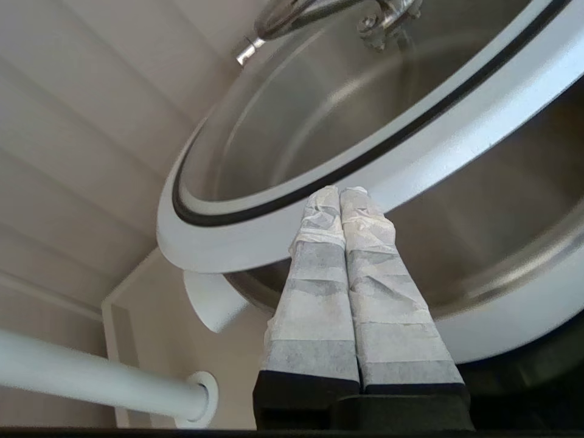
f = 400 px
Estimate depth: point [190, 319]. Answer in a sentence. From the lens, point [190, 319] is about 44.4 centimeters away.
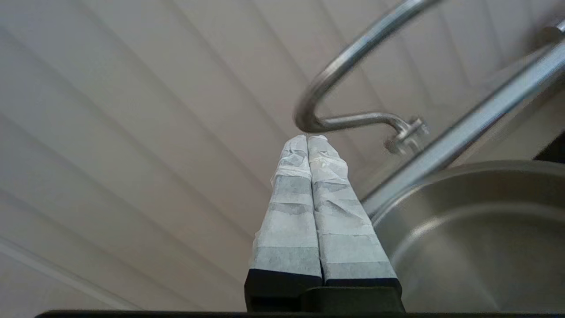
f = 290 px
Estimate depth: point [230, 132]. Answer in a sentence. From the lens, point [230, 132] is about 40.3 centimeters away.
